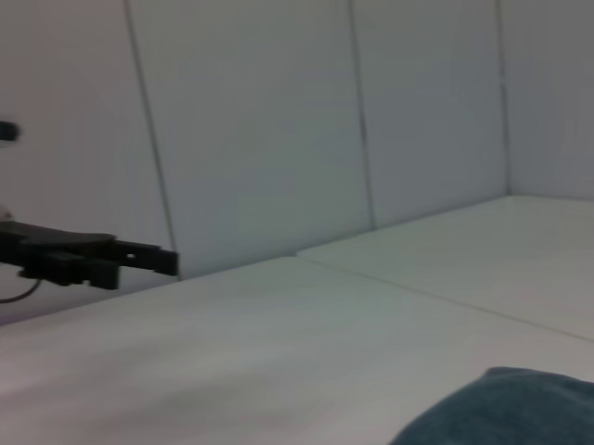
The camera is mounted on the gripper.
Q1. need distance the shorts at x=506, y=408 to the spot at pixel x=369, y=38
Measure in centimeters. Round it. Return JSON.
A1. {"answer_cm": 71}

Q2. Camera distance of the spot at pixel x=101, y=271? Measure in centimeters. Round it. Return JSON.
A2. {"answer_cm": 40}

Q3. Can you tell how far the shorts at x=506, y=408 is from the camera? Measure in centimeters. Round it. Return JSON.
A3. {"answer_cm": 39}

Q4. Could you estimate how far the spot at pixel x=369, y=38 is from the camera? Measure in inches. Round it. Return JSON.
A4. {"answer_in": 37}

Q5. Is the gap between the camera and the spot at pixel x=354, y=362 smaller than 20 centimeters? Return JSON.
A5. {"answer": false}

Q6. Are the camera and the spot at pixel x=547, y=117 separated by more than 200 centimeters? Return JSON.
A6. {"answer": false}

